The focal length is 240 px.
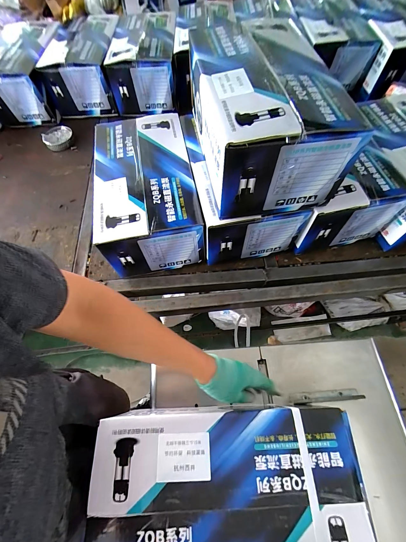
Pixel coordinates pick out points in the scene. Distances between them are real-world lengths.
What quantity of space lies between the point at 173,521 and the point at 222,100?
2.100ft

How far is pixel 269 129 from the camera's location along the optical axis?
36.8 centimetres

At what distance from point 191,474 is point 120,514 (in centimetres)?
10.6

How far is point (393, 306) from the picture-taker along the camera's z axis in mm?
1238

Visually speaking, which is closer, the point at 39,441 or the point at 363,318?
the point at 39,441

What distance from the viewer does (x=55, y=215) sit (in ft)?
2.531

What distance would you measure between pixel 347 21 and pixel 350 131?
1089 mm

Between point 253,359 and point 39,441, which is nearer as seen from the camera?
point 39,441

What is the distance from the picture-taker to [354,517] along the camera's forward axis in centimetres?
33.3

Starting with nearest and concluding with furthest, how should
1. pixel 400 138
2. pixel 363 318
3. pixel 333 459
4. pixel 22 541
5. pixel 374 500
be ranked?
1. pixel 22 541
2. pixel 333 459
3. pixel 374 500
4. pixel 400 138
5. pixel 363 318

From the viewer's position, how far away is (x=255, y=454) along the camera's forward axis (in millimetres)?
370

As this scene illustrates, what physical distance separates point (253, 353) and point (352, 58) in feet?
3.831

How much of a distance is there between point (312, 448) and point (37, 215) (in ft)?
3.040

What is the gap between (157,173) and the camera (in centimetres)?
57.8

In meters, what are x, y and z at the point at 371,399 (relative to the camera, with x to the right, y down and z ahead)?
(0.372, 0.282, 0.539)

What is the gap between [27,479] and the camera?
0.230 meters

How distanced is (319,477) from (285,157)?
1.592 ft

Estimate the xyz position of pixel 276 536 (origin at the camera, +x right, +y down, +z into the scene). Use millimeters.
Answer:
(99, 357, 329)

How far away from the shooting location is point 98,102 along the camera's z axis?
86.1 cm

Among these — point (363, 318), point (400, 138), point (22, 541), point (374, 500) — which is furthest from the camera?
point (363, 318)

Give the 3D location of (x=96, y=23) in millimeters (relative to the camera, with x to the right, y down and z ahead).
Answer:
(-389, -900, 891)

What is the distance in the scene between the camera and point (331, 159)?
40.9 cm

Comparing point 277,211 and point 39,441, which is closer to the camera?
point 39,441
